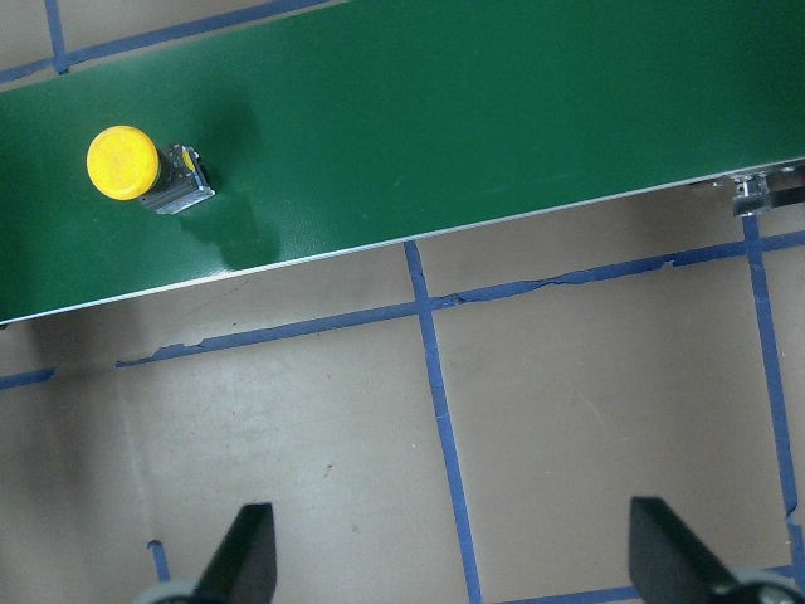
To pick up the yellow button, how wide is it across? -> Side to side, the width of the yellow button is about 0.036 m.
